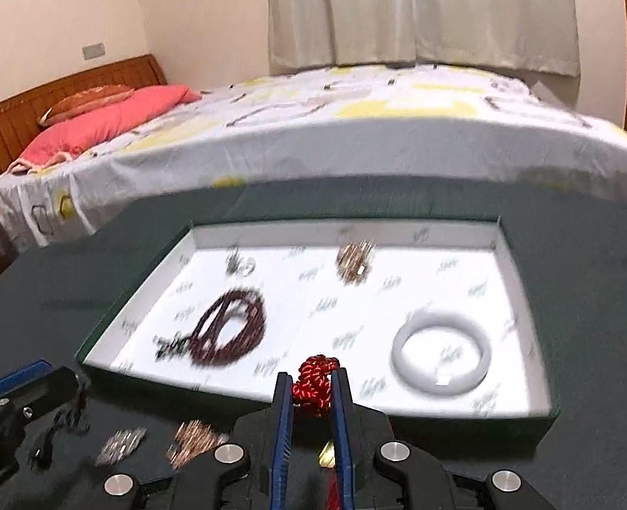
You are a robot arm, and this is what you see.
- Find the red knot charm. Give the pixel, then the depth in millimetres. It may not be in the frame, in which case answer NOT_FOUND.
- (314, 382), 119 mm
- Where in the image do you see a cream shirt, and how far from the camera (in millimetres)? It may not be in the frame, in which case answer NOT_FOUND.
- NOT_FOUND
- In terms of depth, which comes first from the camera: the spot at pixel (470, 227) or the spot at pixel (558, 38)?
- The spot at pixel (470, 227).
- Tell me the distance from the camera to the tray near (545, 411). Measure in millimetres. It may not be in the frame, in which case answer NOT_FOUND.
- 154 mm.
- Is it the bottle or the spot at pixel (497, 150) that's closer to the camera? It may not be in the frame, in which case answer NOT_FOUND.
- NOT_FOUND
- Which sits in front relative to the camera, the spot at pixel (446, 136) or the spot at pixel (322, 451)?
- The spot at pixel (322, 451).
